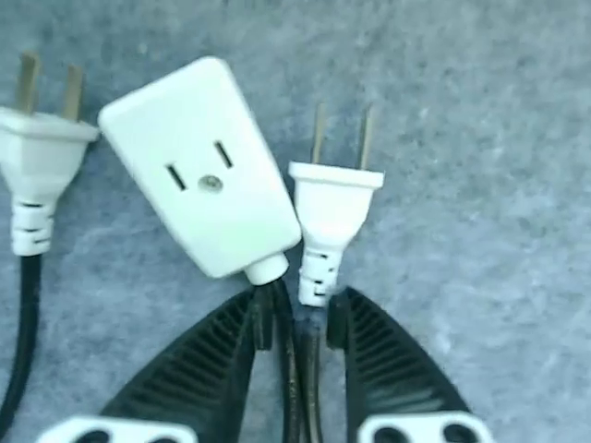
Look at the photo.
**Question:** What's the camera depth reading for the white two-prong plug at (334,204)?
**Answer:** Estimated at 10.5 cm.

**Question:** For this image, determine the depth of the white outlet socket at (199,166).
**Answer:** Approximately 9.9 cm.

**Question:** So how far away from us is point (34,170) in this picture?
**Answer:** About 10.9 cm.

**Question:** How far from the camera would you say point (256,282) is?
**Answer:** 11.3 cm or so.

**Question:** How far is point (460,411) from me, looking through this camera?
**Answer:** Maybe 7.9 cm.

